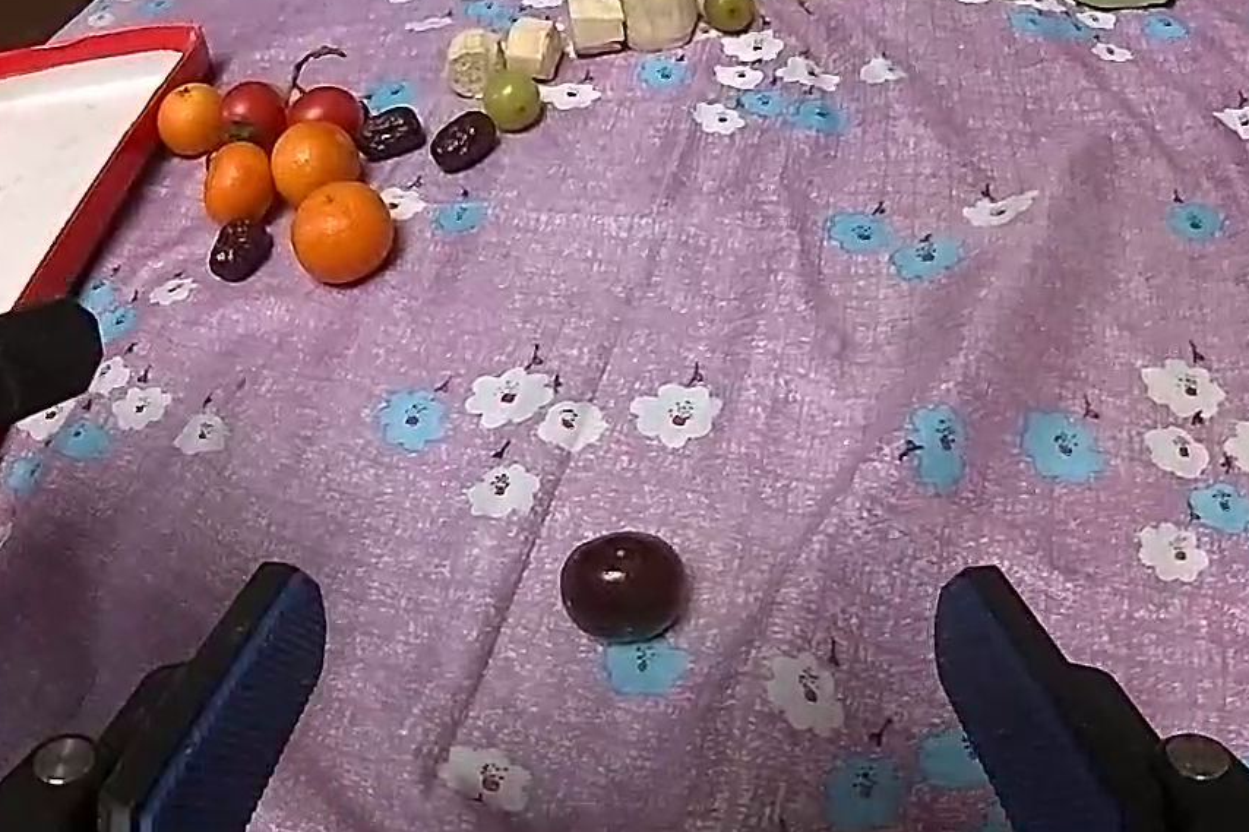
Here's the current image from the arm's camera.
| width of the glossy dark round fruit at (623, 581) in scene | 2.9cm |
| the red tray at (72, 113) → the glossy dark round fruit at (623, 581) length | 42.0cm |
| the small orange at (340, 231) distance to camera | 29.2cm |
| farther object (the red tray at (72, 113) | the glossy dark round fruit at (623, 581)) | the red tray |
